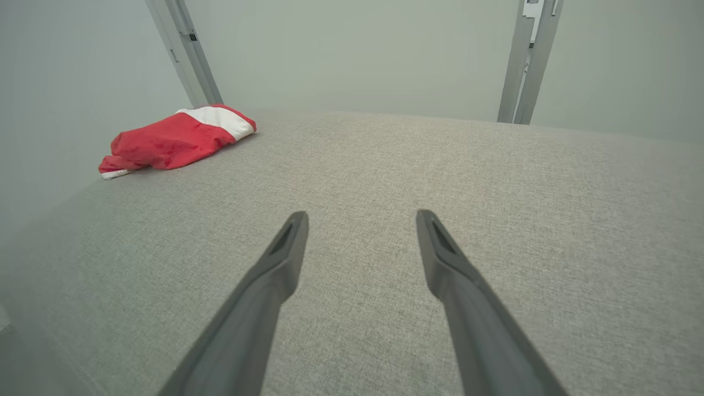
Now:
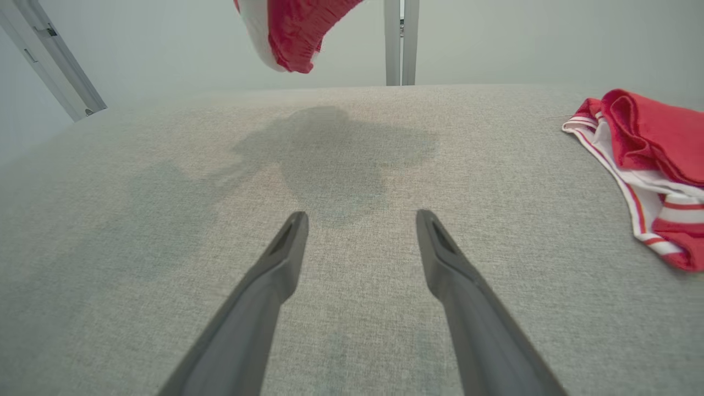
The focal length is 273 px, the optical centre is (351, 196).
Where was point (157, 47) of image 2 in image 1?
[277, 60]
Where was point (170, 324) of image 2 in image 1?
[308, 369]
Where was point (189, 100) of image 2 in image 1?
[310, 118]
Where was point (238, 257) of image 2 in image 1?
[379, 309]
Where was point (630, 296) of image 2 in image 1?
out of view
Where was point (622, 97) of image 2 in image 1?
out of view
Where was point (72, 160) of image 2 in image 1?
[209, 162]
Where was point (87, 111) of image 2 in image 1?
hidden
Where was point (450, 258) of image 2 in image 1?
on the gripper
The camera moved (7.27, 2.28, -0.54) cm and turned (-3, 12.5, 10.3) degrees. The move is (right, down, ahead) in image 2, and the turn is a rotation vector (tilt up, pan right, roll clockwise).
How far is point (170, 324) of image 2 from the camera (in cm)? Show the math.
In image 1: (308, 369)
Lens distortion: small
With the camera's turn undone = (308, 369) rotated by (3, -12.5, -10.3) degrees = (278, 367)
Disparity in x = 278 - 170 = 108 px
Pixels from centre = 278 - 351 = -73 px
Depth = (focal length * move right - pixels from centre * move ahead) / disparity = (273 * 7.27 - (-73) * (-0.54)) / 108 = (1984.71 - 39.42) / 108 = 1945.29 / 108 = 18.0 cm
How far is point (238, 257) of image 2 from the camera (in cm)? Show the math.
In image 1: (379, 309)
Lens distortion: small
With the camera's turn undone = (379, 309) rotated by (3, -12.5, -10.3) degrees = (338, 291)
Disparity in x = 338 - 238 = 100 px
Pixels from centre = 338 - 351 = -13 px
Depth = (focal length * move right - pixels from centre * move ahead) / disparity = (273 * 7.27 - (-13) * (-0.54)) / 100 = (1984.71 - 7.02) / 100 = 1977.69 / 100 = 19.8 cm
